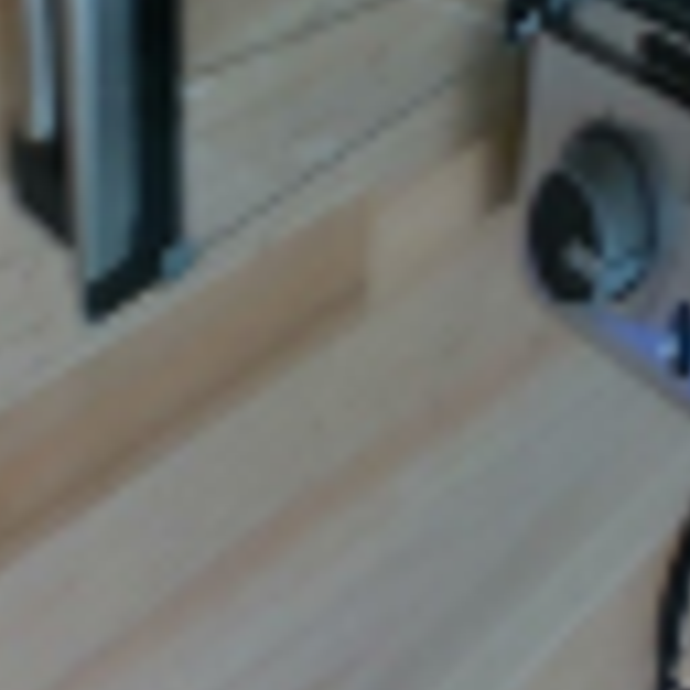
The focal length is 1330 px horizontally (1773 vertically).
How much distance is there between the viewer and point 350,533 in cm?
47.0

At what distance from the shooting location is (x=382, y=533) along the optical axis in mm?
485

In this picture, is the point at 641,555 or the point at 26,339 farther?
the point at 641,555

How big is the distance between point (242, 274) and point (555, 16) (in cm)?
11.7

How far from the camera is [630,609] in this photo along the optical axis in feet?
2.171

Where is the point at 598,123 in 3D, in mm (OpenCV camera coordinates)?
(78, -51, 410)

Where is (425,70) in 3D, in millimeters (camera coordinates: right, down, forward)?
(25, -65, 418)

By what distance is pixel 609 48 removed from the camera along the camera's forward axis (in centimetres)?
41.1

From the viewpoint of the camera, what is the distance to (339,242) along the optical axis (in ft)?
1.381

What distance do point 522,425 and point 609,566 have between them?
0.120 meters

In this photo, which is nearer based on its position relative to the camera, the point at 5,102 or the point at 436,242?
the point at 5,102

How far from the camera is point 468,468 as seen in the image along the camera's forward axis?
51.5cm

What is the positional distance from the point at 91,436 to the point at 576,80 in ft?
0.555

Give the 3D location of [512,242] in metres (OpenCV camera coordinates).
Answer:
(0.062, -0.028, 0.492)

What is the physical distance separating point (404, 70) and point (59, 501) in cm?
14.4

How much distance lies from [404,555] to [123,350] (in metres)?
0.167

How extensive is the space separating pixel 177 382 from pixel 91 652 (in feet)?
0.215

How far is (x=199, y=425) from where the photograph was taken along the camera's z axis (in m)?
0.398

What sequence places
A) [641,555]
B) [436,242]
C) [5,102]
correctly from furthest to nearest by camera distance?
[641,555] > [436,242] > [5,102]

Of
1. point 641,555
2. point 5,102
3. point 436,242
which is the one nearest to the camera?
point 5,102

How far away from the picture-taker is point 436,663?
0.540 m

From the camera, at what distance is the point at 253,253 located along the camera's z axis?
0.394 meters

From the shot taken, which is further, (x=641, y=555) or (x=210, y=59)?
(x=641, y=555)
